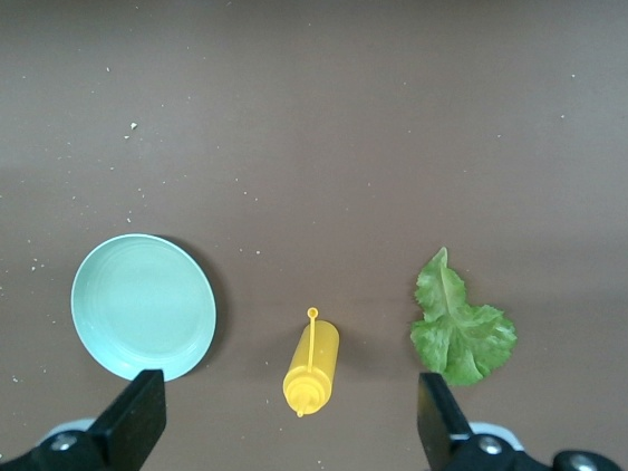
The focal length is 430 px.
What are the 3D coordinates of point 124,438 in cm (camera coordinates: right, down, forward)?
(-5.3, 5.6, 12.2)

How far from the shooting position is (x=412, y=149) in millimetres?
511

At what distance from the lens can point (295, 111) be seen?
52.3 cm

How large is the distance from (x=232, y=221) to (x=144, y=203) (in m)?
0.12

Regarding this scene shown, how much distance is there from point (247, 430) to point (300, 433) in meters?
0.07

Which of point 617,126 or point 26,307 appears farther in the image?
point 26,307

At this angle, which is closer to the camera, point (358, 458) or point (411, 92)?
point (411, 92)

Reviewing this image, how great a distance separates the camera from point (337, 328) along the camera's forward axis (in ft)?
1.82

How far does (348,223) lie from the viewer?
1.752ft

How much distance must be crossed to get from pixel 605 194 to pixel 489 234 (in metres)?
0.14

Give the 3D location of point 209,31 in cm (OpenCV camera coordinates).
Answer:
(-12.8, -25.0, 52.4)

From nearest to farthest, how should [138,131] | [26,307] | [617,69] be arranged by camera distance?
[617,69], [138,131], [26,307]

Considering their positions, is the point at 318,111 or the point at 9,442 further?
the point at 9,442

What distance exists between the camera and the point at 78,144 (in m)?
0.57

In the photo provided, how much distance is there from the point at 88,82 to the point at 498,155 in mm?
520

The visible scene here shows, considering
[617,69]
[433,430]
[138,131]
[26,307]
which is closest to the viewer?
[433,430]

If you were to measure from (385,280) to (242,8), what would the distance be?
0.38m

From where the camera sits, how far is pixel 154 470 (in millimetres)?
623

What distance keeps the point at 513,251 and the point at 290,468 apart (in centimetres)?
41.1

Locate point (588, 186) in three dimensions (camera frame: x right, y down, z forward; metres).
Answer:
(0.319, -0.056, 0.489)

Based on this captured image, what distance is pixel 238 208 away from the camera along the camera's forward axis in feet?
1.81

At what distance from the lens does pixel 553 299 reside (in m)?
0.51

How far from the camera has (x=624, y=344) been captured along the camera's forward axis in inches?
19.99
